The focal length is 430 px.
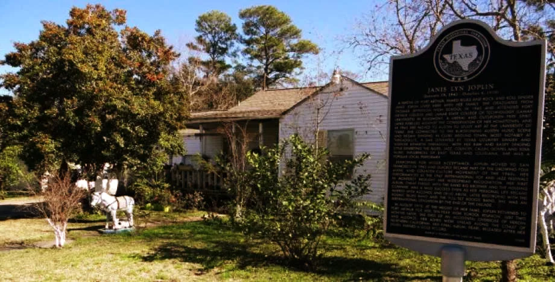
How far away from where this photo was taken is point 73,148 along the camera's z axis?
12.9 metres

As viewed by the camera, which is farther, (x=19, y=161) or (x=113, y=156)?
(x=19, y=161)

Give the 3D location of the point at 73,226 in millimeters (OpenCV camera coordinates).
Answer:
(-5724, 2417, 12000)

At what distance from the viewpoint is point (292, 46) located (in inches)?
1467

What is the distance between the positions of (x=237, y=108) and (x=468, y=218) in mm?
15842

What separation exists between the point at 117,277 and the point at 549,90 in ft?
25.5

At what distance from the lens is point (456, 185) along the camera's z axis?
169 inches

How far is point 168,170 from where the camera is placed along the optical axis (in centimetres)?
1877

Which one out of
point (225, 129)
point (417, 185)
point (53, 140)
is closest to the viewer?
point (417, 185)

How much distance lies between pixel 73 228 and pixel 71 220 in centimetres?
173

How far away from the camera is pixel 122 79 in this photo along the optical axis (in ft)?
45.5

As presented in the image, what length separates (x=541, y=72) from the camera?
3.99 m

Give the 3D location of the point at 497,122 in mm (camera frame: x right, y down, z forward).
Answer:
(2141, -185, 4145)

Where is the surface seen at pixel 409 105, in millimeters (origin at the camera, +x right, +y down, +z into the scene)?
(1472, -392, 4746)

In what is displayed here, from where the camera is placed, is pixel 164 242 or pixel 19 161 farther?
pixel 19 161

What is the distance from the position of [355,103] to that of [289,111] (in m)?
2.53

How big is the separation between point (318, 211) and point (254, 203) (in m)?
2.73

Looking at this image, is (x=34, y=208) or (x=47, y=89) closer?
(x=47, y=89)

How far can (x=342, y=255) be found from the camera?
334 inches

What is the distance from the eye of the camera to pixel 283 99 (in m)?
19.1

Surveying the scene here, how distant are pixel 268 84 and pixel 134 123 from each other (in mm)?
25659

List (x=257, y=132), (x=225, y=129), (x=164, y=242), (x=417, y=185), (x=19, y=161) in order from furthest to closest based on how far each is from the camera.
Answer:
(x=19, y=161) > (x=257, y=132) > (x=225, y=129) > (x=164, y=242) > (x=417, y=185)

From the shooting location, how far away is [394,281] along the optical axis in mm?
6645
